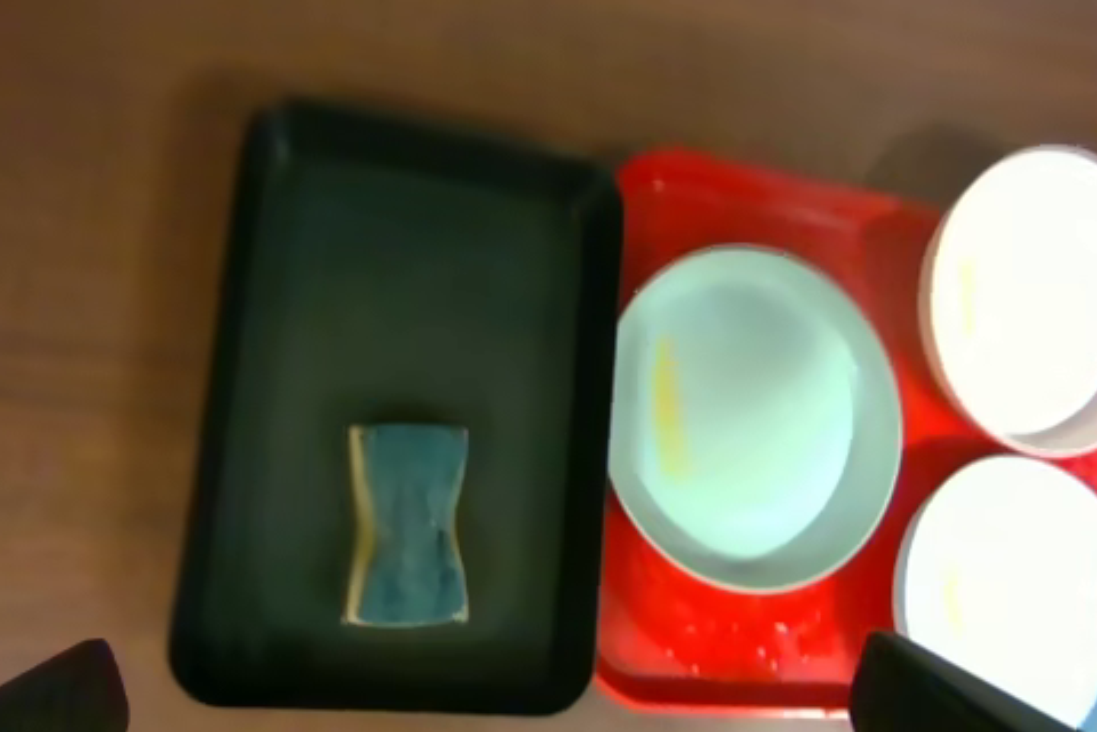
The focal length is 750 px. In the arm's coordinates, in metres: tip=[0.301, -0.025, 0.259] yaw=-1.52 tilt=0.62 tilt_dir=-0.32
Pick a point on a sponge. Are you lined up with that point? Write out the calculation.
Sponge: at (407, 524)
Spot straight below the gripper: (349, 548)
Gap right in the picture ≈ 0.024 m
Gap up in the picture ≈ 0.012 m
Picture right, in the arm's axes = (cos(yaw), sin(yaw)) = (cos(-1.52), sin(-1.52)) = (0.051, -0.999)
Picture up, in the arm's axes = (-sin(yaw), cos(yaw)) = (0.999, 0.051)
Move = gap right · picture right + gap up · picture up = 0.024 · (0.051, -0.999) + 0.012 · (0.999, 0.051) = (0.013, -0.023) m
Target = tip + move = (0.301, -0.025) + (0.013, -0.023) = (0.314, -0.048) m
Length of the move = √(0.013² + (-0.023)²) = 0.026 m
Lined up (within 0.02 m)? 0.026 ≥ 0.02, so no
